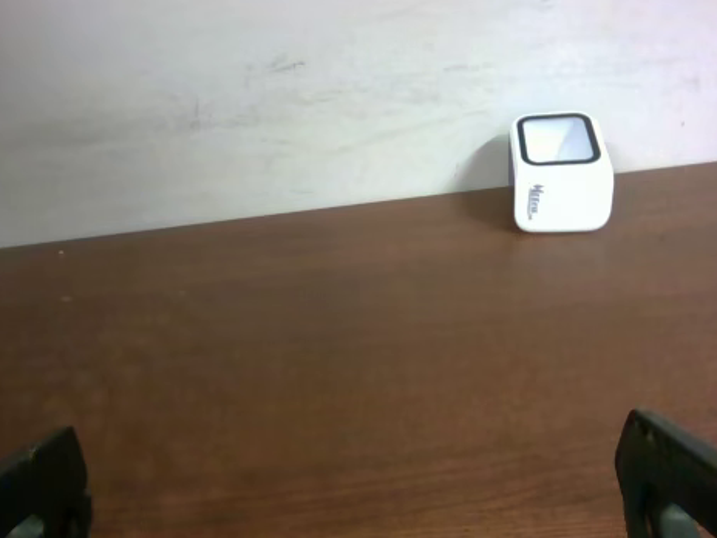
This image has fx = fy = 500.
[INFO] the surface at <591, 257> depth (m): 0.468
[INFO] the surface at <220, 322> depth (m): 0.440
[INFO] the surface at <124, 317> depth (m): 0.462
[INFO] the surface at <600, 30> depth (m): 0.546
